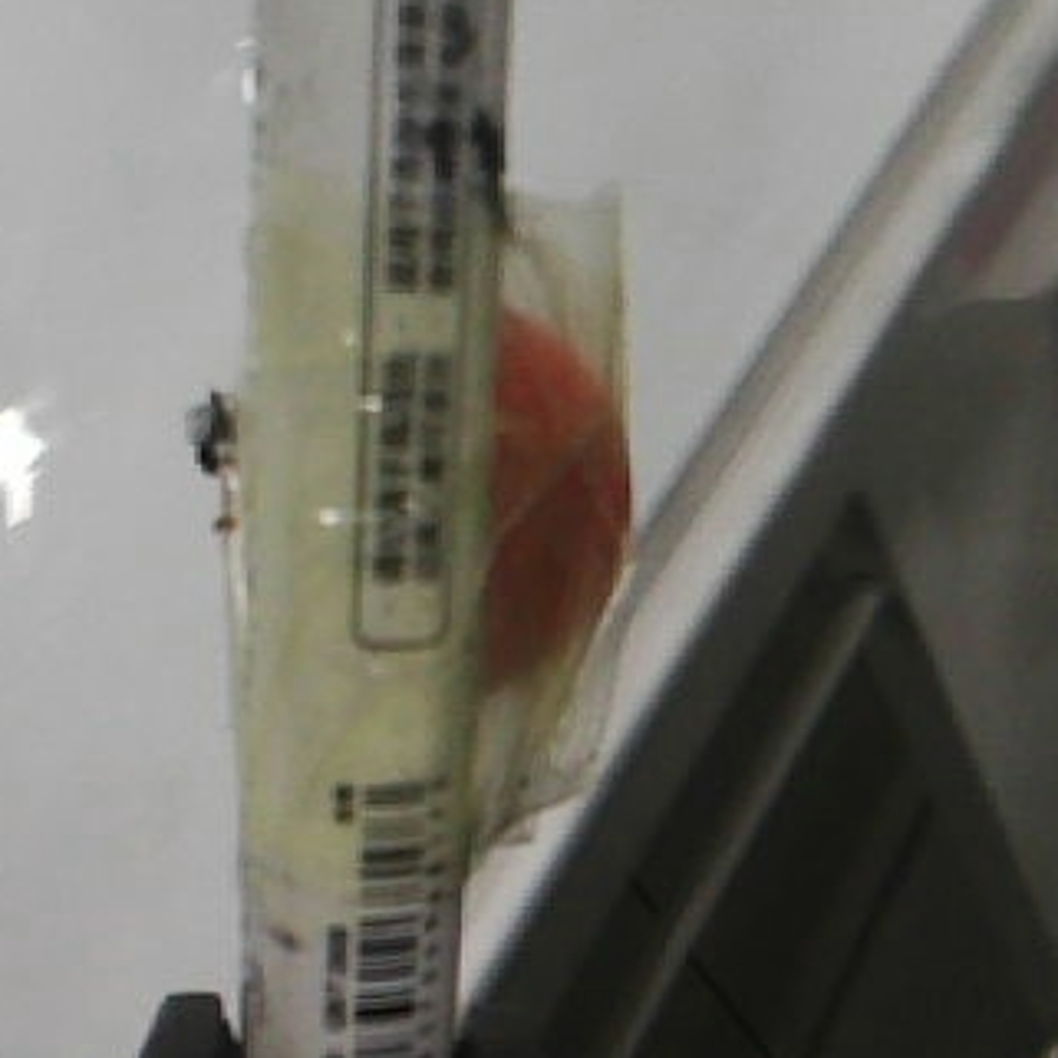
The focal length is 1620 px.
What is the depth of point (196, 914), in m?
0.244
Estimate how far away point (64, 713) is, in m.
0.241
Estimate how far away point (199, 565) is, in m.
0.251
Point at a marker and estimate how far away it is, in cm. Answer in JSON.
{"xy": [364, 407], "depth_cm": 9.1}
